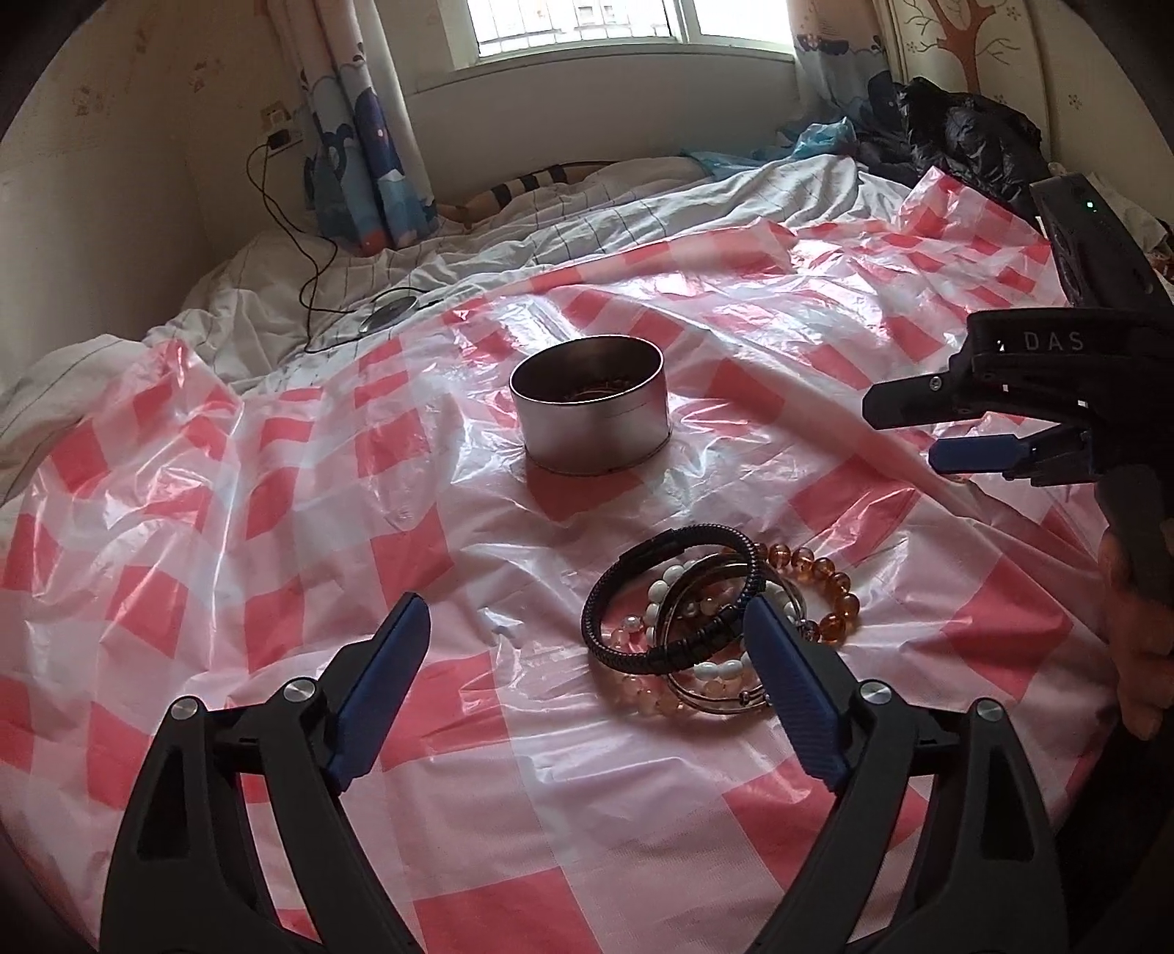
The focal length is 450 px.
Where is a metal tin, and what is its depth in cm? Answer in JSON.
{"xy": [609, 432], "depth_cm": 25.1}
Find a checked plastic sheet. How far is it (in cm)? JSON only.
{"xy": [205, 541], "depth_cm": 25.1}
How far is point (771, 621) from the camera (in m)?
0.099
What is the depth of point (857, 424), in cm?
22.2
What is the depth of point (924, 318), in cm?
31.5
